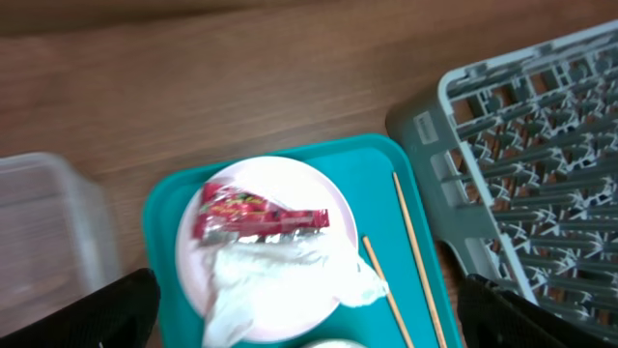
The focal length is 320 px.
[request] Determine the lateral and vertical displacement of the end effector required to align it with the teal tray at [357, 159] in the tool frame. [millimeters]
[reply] 57 millimeters to the right; 78 millimeters down
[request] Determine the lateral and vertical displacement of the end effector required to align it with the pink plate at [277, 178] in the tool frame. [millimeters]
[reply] 35 millimeters to the left; 80 millimeters down
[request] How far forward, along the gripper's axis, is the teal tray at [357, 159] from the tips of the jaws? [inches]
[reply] 10.9 inches
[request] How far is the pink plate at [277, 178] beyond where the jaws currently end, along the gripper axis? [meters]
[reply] 0.232 meters
